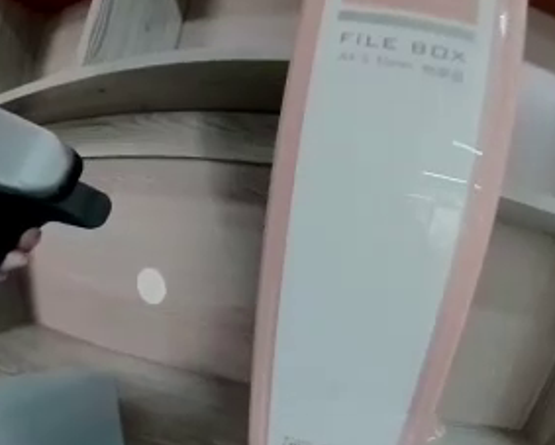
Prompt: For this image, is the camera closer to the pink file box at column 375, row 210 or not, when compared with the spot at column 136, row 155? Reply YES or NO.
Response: YES

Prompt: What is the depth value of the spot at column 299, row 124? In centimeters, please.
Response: 7.7 cm

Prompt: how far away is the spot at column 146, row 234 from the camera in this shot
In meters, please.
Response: 0.393 m

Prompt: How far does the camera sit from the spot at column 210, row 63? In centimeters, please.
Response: 22.6 cm

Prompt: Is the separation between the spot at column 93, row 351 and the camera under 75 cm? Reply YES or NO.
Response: YES

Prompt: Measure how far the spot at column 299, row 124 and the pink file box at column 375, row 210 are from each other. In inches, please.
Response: 1.1 in

